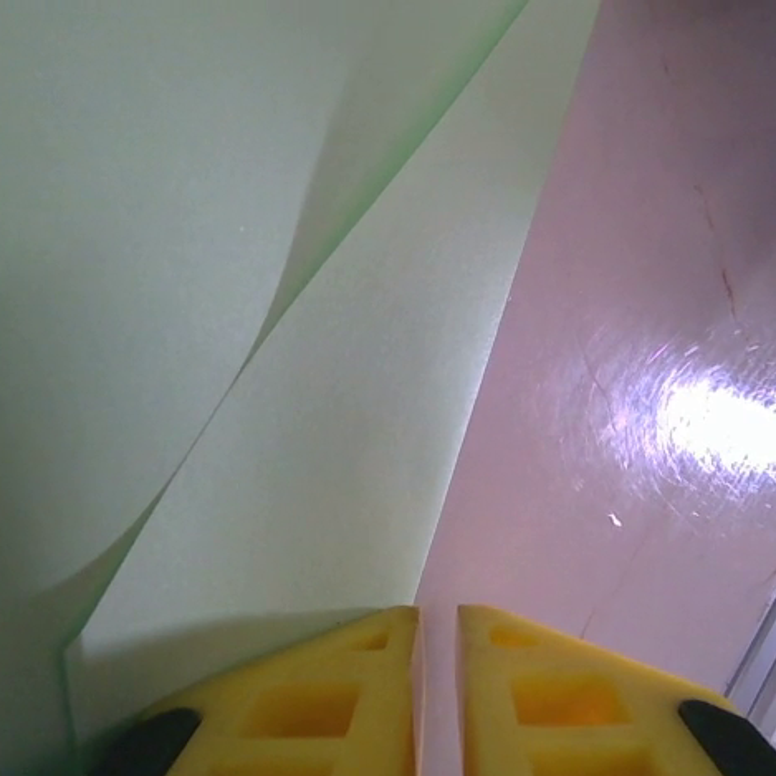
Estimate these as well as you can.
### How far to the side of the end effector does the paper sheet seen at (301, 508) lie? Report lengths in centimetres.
Left by 1.6 centimetres

